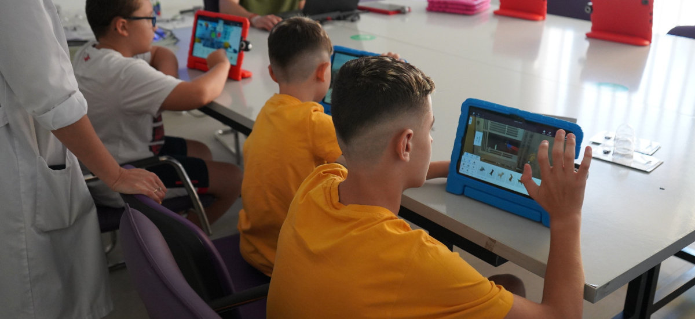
How far apart are the boy with short haircut at pixel (288,136) and the purple chair at pixel (171,203) in real space, point to point?

Just about 0.58 m.

Which lies at the greater depth: the point at (413,175) or the chair armrest at pixel (181,177)?

The chair armrest at pixel (181,177) is further.

Which one is closer to the lens, the white t-shirt at pixel (121,105) or the boy with short haircut at pixel (288,136), in this image?

The nearer one is the boy with short haircut.

I need the actual distance from the tablet with red case at pixel (216,39) to the chair armrest at pixel (181,177), not the on-screen one.

That's roughly 0.76 m.

When you look at this photo, can you tell me which of the two, the tablet with red case at pixel (216,39) or the purple chair at pixel (171,203), is positioned farther away from the camera that took it?

the tablet with red case

